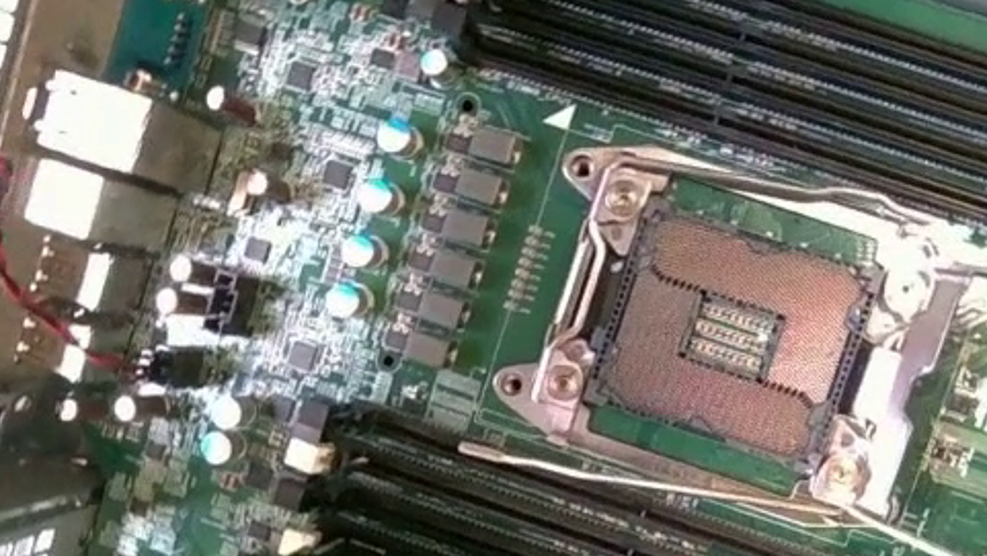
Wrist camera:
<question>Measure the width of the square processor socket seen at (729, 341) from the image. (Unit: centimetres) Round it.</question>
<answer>That'd be about 6 cm.</answer>
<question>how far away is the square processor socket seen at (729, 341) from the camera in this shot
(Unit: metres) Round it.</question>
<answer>I'd estimate 0.20 m.</answer>
